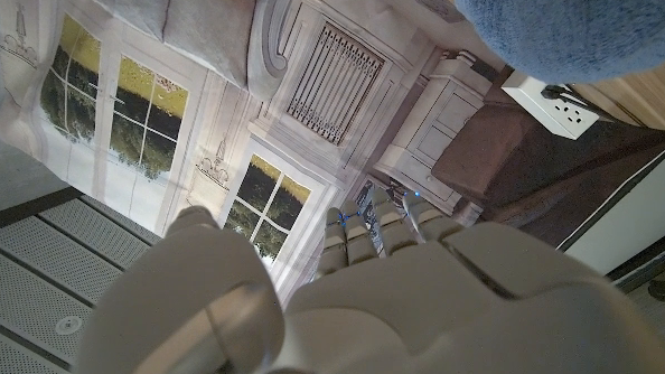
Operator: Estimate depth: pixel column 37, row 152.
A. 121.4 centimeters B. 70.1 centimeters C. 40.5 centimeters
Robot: B.
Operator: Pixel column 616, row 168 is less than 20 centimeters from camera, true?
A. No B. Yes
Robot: A.
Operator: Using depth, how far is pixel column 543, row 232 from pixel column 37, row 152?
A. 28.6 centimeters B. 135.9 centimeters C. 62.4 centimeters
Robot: B.
